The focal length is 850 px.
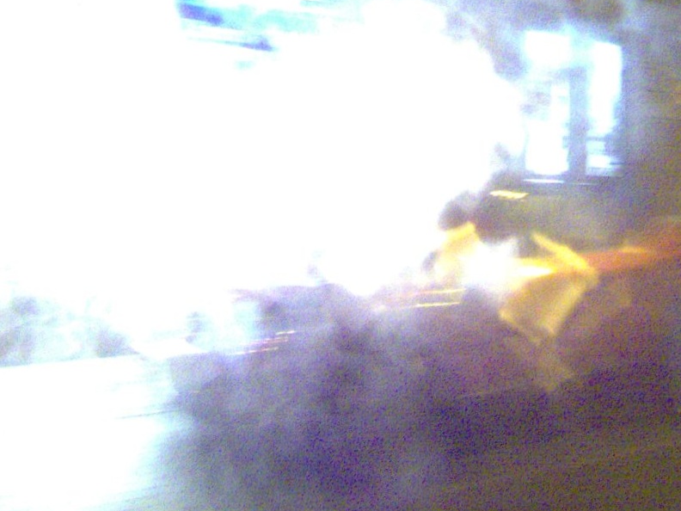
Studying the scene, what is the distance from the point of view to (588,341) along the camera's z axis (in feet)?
17.4

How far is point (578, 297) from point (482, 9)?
5.48 meters

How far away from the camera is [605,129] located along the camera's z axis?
11.6 meters

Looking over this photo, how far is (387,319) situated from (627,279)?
194 centimetres

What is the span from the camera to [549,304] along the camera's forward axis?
202 inches

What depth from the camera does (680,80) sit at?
1181 cm

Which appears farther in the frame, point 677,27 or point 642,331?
point 677,27

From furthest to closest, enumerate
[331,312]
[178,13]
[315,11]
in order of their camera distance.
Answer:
[315,11] → [178,13] → [331,312]

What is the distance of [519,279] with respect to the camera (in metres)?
5.01

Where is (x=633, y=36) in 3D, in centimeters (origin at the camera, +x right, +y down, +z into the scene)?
(392, -283, 1141)

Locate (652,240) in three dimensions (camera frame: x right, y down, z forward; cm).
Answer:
(207, -10, 575)

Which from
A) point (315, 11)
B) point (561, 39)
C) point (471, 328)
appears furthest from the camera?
point (561, 39)

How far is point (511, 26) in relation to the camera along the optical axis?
33.0ft

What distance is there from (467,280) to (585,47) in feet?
23.1

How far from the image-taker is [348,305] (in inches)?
171

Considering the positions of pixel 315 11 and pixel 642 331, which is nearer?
pixel 642 331

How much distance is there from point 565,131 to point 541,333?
21.1 feet

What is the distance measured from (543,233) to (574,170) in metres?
6.02

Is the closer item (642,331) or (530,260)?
(530,260)

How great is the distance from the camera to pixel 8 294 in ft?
23.4

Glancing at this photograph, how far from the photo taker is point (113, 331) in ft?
25.2

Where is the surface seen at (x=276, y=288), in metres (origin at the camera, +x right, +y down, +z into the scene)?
(-0.33, 0.16, 4.31)

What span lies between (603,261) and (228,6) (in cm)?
441
